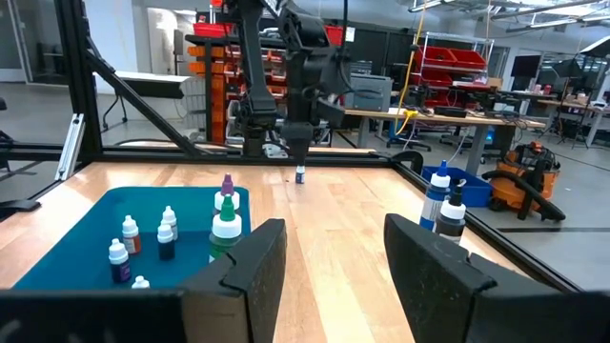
> Are the jaws nearer the black cap located at (456, 194) or the purple cap located at (227, 184)? Use a full sentence.
Between the black cap located at (456, 194) and the purple cap located at (227, 184), the end effector is closest to the purple cap.
> Which is closer to the hand's fingertips, the bottle located at (437, 191) or the green cap located at (227, 211)? Use a full sentence.
Of the bottle located at (437, 191) and the green cap located at (227, 211), the manipulator's fingertips sit nearer to the green cap.
